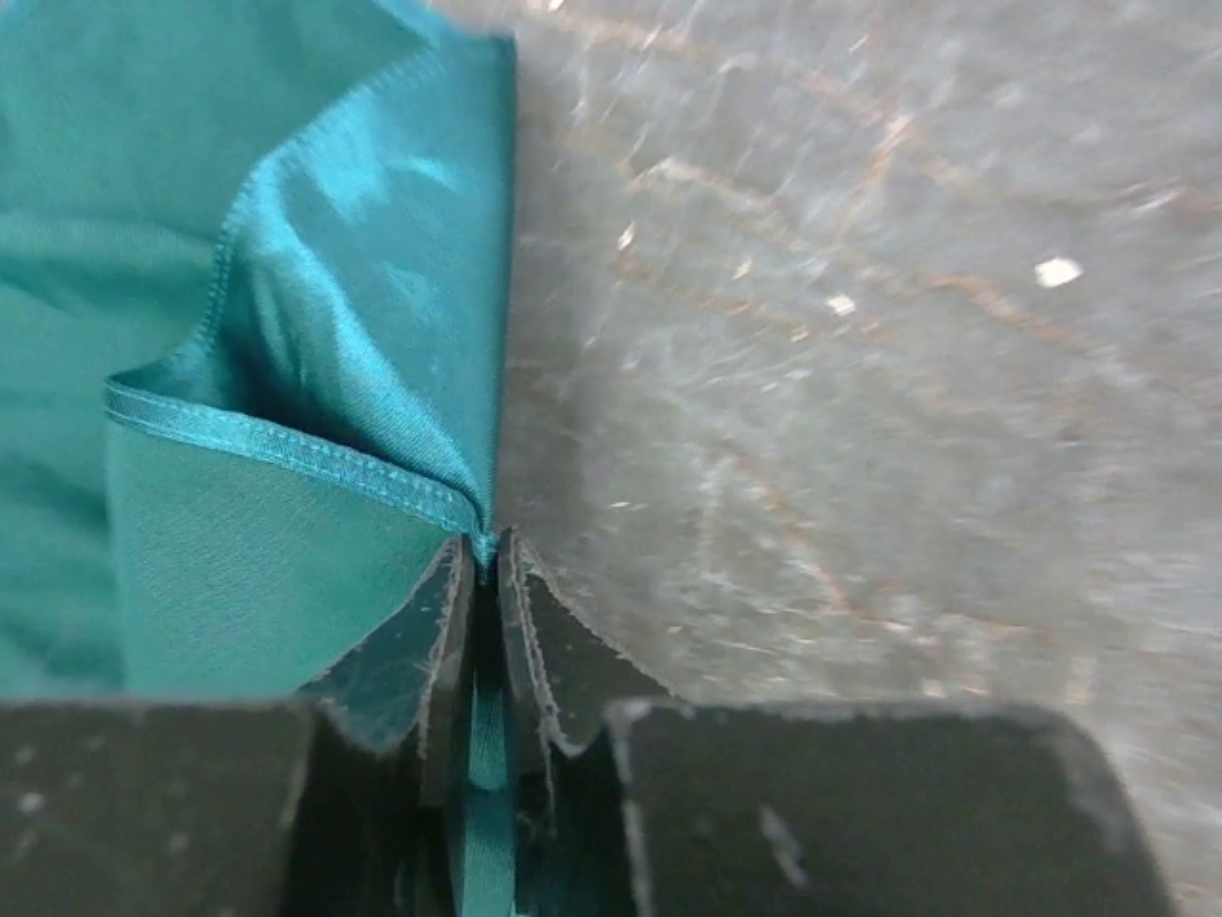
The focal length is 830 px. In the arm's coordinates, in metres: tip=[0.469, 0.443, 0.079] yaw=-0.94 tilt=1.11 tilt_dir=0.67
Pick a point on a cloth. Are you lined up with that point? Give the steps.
Cloth: at (98, 371)
Going straight down, the gripper lands at: (512, 582)
Error right in the image: about -0.118 m
Error up in the image: about 0.060 m
Image right, in the arm's axes = (cos(yaw), sin(yaw)) = (cos(-0.94), sin(-0.94)) = (0.590, -0.808)
Image up, in the arm's axes = (-sin(yaw), cos(yaw)) = (0.808, 0.590)
Move = error right * image right + error up * image up = -0.118 * (0.590, -0.808) + 0.060 * (0.808, 0.590) = (-0.021, 0.131) m
Goal = tip + move = (0.469, 0.443) + (-0.021, 0.131) = (0.448, 0.574) m
Distance to move = sqrt((-0.021)^2 + 0.131^2) = 0.133 m
Lined up (within 0.02 m)? 0.133 >= 0.02, so no
